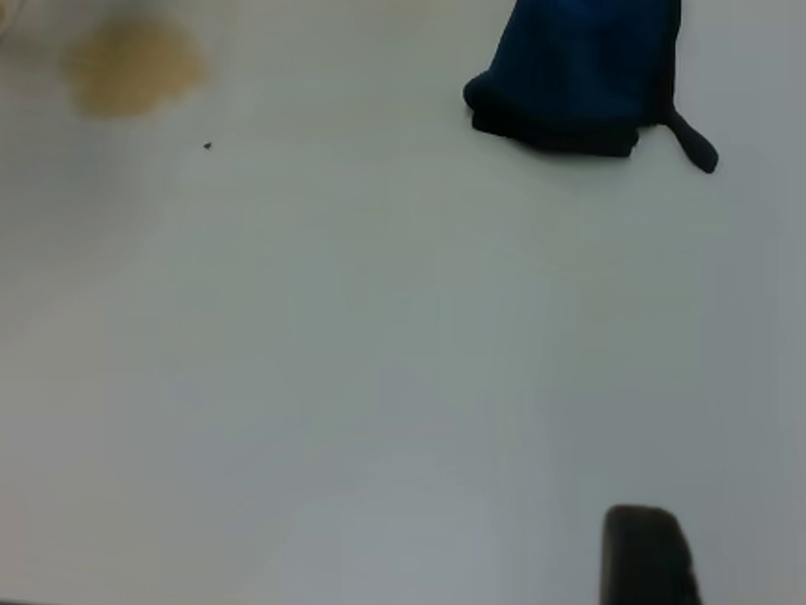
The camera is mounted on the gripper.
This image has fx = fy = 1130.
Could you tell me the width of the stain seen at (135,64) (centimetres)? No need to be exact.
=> 7 centimeters
